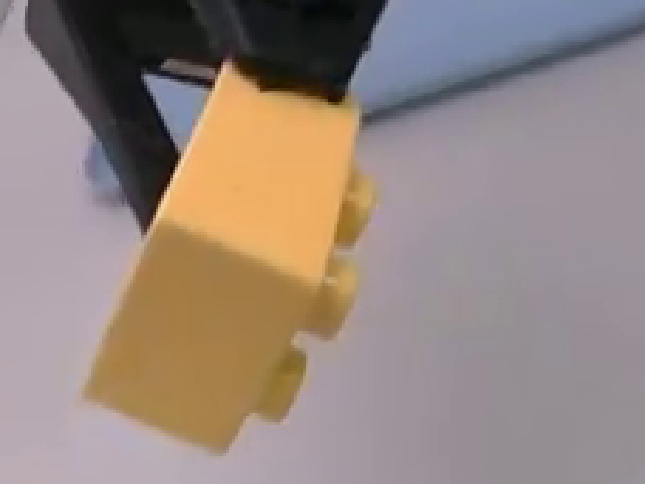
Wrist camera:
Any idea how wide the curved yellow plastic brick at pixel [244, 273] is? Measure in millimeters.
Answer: 23 millimeters
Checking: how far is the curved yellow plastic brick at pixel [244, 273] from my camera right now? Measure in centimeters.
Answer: 11.4 centimeters
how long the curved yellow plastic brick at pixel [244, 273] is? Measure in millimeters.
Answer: 43 millimeters
